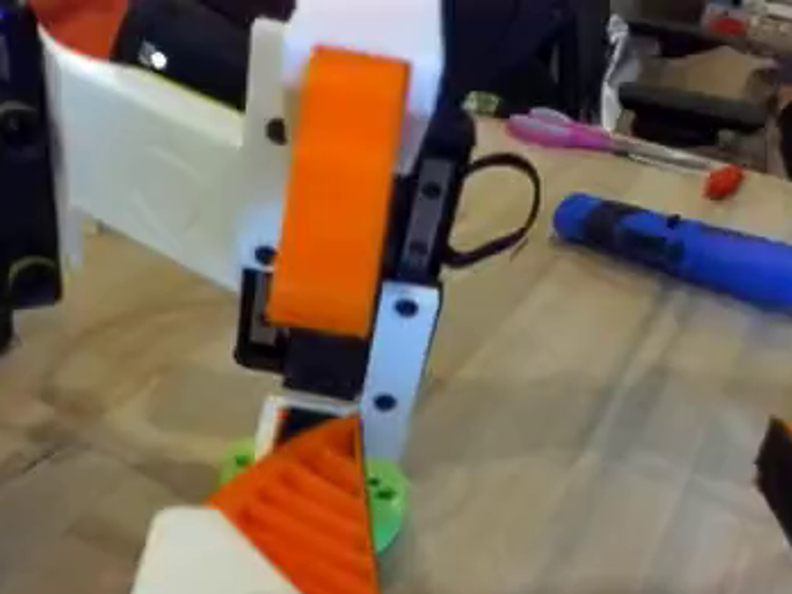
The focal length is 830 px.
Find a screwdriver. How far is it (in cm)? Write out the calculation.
Location: (690, 246)
Edges: (692, 284), (709, 223)
Size in pixels = √((709 − 692)² + (284 − 223)²) = 63 px
Real size ≈ 4.6 cm
Distance from the camera = focal length × real size ÷ size in pixels = 830 × 4.6 ÷ 63 = 60.6 cm
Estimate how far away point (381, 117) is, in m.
0.155
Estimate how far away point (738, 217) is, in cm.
75.8
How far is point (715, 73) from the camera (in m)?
1.581
